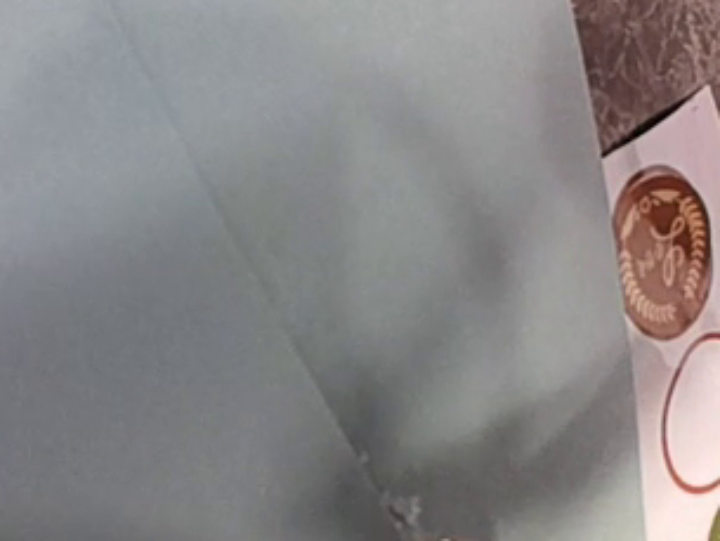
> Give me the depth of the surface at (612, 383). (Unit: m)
approximately 0.136 metres
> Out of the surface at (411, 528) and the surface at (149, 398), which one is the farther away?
the surface at (411, 528)
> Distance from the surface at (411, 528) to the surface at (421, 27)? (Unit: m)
approximately 0.071 metres
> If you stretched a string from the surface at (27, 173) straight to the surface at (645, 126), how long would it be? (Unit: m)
approximately 0.113 metres
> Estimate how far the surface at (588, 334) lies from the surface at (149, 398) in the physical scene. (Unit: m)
approximately 0.076 metres
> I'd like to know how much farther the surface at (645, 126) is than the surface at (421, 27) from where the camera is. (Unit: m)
approximately 0.033 metres
